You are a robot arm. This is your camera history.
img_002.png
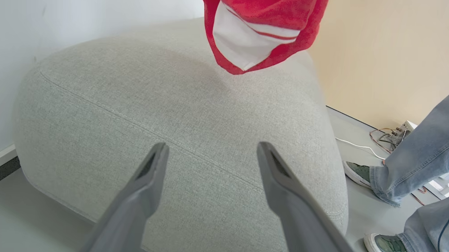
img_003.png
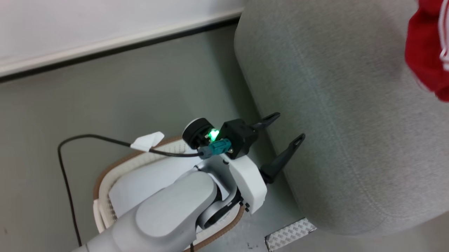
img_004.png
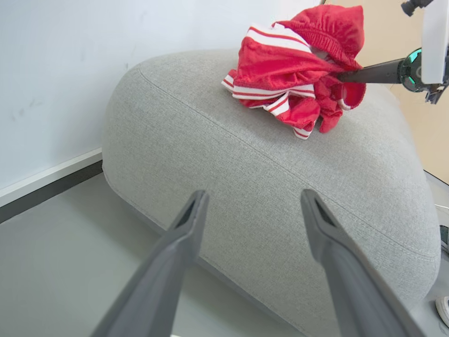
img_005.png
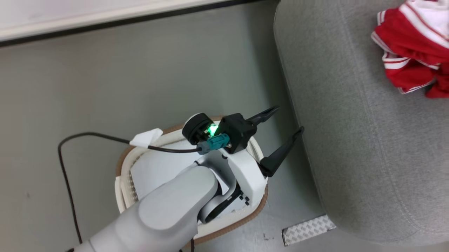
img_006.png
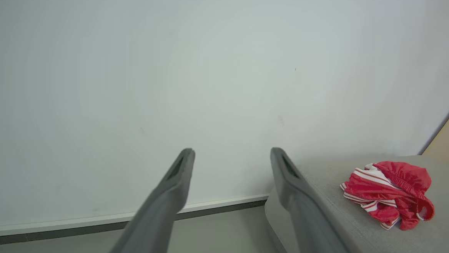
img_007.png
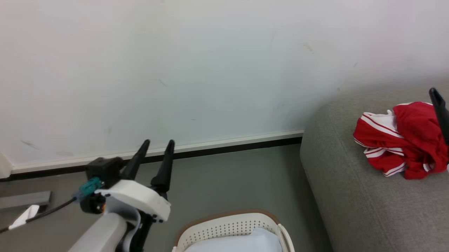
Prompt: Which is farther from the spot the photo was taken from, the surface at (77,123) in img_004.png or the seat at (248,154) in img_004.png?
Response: surface at (77,123) in img_004.png

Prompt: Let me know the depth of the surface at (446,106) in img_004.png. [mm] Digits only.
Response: 1212

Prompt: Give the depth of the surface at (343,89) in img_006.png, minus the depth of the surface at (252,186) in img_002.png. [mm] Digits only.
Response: 408

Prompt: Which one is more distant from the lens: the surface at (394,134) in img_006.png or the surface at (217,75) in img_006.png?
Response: surface at (394,134) in img_006.png

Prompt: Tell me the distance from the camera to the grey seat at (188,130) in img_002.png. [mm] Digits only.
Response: 298

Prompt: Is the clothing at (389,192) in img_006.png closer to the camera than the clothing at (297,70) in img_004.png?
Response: no

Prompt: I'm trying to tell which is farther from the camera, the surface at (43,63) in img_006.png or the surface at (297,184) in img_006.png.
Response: surface at (43,63) in img_006.png

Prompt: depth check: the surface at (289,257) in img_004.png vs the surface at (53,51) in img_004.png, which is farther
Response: surface at (53,51) in img_004.png

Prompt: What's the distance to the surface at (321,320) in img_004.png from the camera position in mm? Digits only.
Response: 313

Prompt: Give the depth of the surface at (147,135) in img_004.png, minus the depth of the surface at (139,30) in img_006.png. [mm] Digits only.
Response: -59

